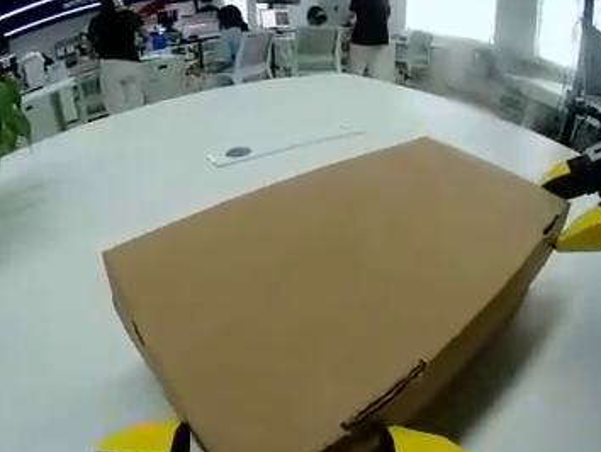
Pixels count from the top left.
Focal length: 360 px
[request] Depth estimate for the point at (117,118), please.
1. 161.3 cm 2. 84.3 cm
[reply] 2
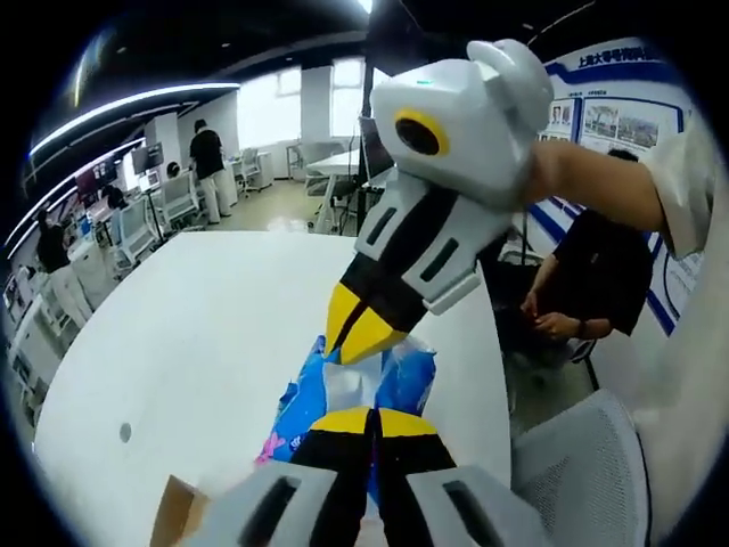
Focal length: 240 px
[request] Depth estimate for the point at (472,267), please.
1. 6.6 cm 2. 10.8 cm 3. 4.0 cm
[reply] 2
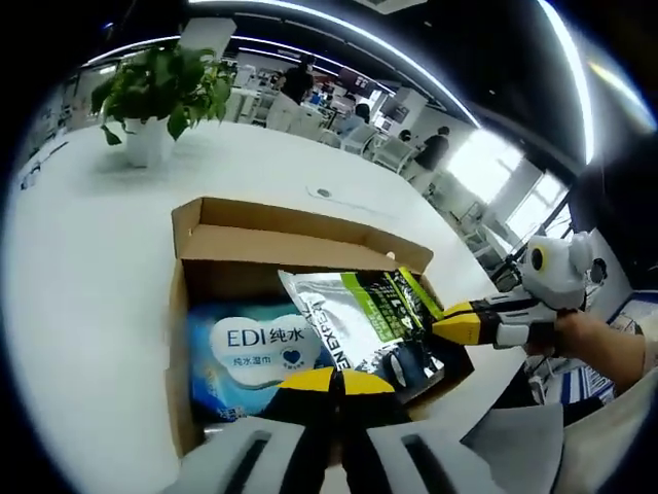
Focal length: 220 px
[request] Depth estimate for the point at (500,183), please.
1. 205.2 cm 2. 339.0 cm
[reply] 2
